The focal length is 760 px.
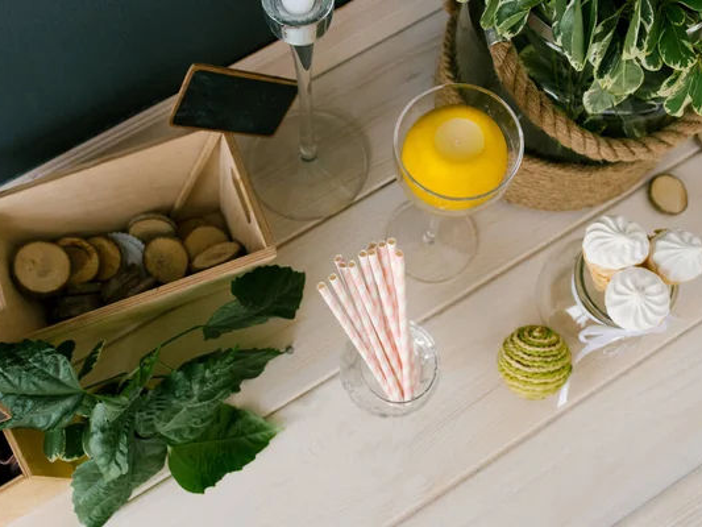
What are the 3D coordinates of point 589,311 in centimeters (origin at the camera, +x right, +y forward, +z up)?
(26, 83, -5)

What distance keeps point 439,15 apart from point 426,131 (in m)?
0.34

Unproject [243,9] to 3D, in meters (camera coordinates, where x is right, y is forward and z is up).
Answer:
(-0.13, 0.91, 0.30)

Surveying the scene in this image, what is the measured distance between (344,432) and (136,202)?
0.37 metres

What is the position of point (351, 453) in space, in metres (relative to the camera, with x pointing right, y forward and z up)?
(0.00, 0.88, -0.22)

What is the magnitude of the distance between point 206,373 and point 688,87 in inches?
19.7

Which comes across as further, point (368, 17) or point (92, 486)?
point (368, 17)

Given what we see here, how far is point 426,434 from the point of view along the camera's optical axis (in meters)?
0.89

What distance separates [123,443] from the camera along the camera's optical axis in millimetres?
707

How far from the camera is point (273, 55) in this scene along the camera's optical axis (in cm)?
101

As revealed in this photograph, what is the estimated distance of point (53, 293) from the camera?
0.87 meters

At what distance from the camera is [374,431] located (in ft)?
2.91

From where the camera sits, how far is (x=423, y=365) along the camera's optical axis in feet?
2.86

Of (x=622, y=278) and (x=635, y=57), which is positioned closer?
(x=635, y=57)

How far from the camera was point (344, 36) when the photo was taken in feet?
3.35

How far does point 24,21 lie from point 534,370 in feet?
2.07

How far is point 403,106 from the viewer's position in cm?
101

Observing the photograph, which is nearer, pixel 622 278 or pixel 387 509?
pixel 622 278

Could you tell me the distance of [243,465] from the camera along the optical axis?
82 cm

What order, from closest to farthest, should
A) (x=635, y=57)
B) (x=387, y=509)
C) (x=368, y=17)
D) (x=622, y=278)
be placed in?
1. (x=635, y=57)
2. (x=622, y=278)
3. (x=387, y=509)
4. (x=368, y=17)

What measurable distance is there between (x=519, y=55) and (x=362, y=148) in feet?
0.90

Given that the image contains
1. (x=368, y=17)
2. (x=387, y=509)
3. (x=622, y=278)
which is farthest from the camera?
(x=368, y=17)

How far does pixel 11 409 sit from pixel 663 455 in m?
0.70
